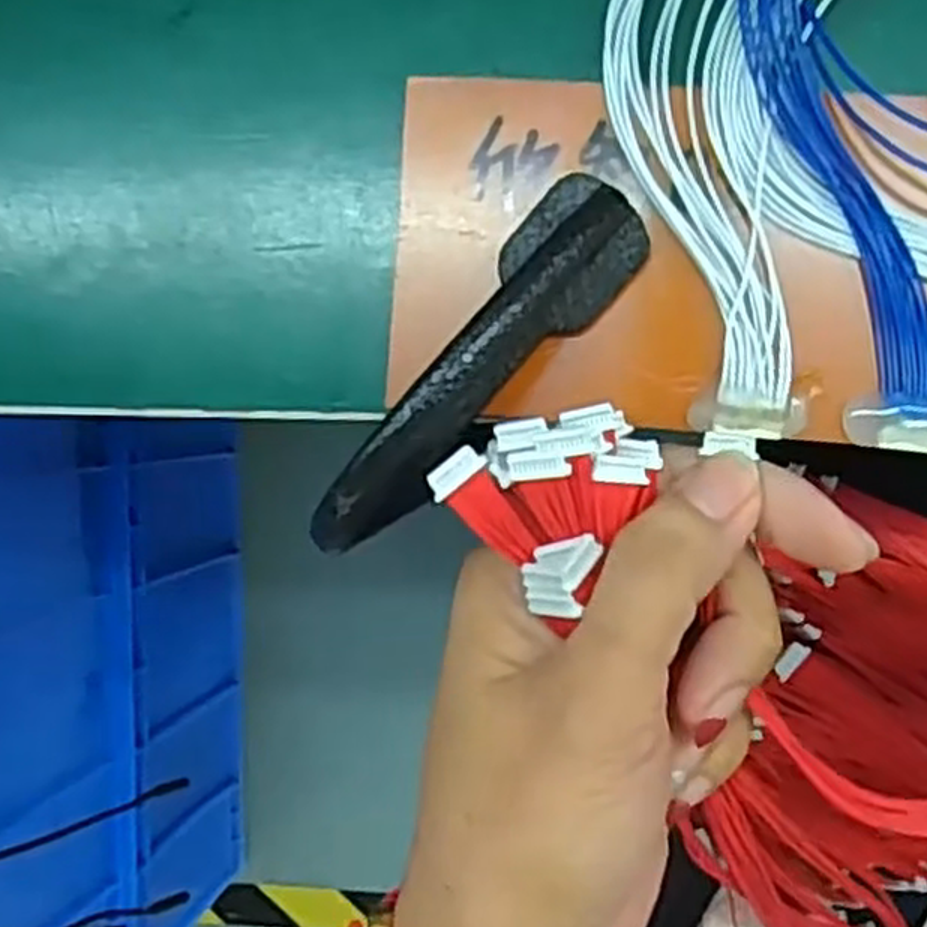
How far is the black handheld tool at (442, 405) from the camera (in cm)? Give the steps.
Opposite edges: (623, 197), (322, 551)
Physical span across the view ≈ 9.6 cm
Span in pixels = √((623 − 322)² + (551 − 197)²) = 465 px
Focal length ≈ 1080 px
Distance = focal length × physical span ÷ span in pixels = 1080 × 9.6 ÷ 465 = 22.3 cm
